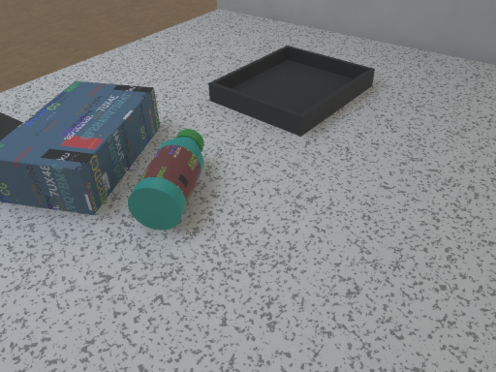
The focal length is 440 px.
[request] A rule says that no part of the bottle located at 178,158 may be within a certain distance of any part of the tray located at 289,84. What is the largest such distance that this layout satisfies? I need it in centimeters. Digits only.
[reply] 10.5
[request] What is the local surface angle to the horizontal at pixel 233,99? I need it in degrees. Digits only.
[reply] 90
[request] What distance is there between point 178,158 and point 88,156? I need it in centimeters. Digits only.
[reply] 7.9
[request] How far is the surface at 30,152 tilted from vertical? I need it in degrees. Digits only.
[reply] 90
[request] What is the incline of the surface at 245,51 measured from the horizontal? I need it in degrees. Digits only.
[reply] 0
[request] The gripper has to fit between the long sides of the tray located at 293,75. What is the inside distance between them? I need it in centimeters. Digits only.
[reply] 13.6
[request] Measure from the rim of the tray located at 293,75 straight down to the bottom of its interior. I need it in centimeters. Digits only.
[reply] 2.0
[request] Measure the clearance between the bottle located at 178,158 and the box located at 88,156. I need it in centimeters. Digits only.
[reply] 3.8
